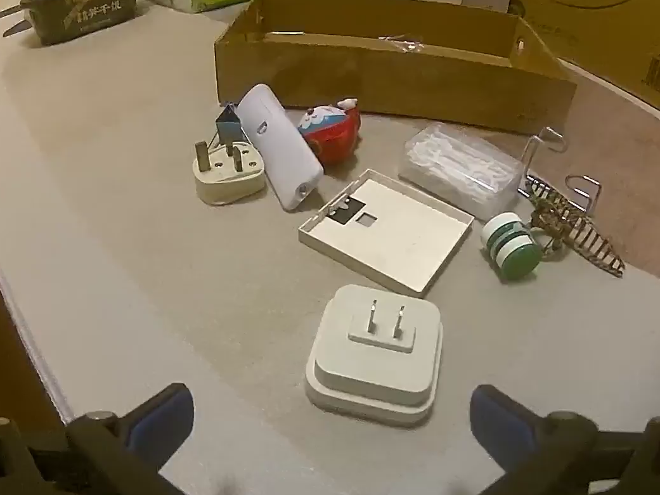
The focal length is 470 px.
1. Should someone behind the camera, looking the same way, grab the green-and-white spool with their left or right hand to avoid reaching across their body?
Right.
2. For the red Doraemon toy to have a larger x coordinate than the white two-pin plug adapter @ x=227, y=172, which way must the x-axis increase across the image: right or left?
Right.
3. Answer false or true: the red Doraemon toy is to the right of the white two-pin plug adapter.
True.
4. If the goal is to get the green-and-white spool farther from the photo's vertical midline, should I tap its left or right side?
Left.
